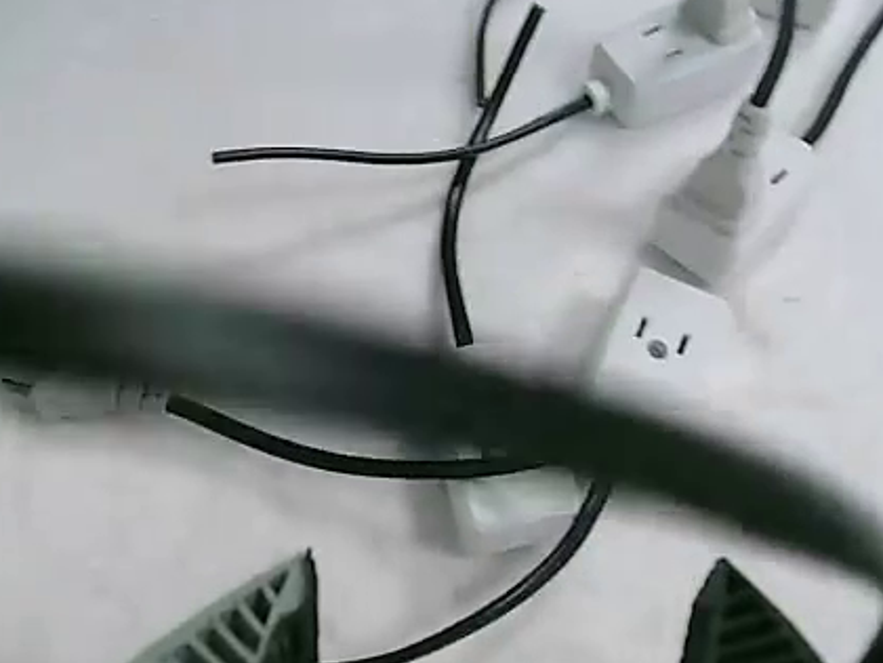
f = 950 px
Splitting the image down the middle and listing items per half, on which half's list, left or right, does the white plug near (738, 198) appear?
Right
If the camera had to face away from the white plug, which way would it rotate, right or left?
Left
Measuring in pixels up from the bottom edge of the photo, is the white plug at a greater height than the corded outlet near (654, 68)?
No
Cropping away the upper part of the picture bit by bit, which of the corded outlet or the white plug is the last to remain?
The white plug
